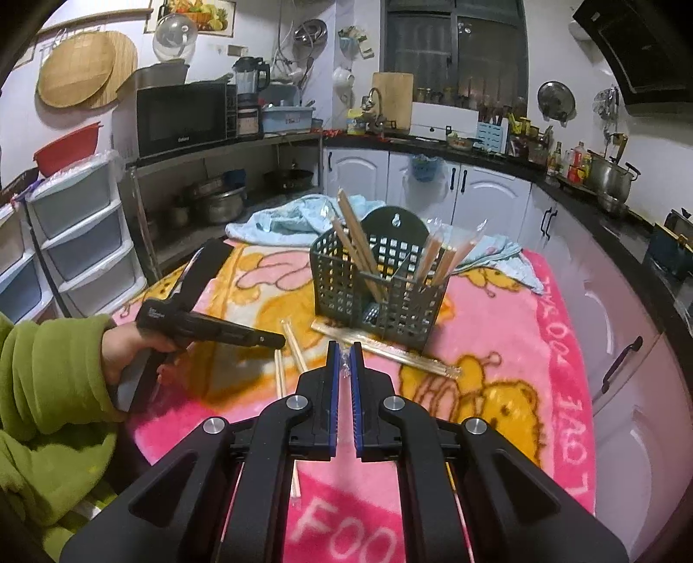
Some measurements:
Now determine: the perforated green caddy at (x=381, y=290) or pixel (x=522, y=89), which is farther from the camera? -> Pixel (x=522, y=89)
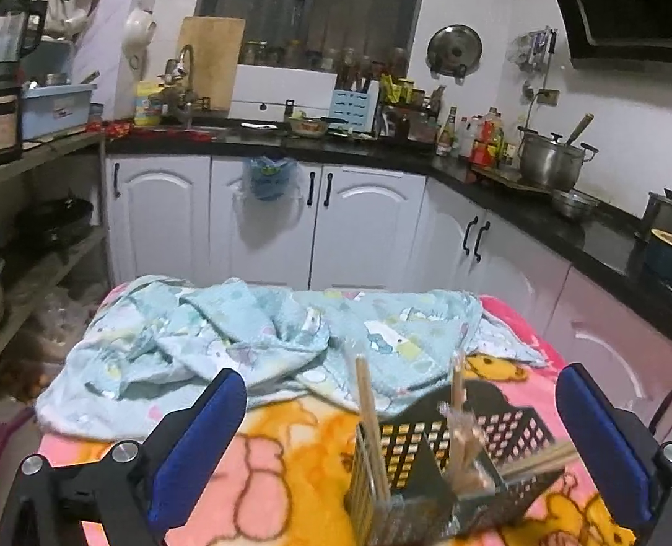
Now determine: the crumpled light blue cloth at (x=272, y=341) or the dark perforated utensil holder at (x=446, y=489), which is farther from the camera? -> The crumpled light blue cloth
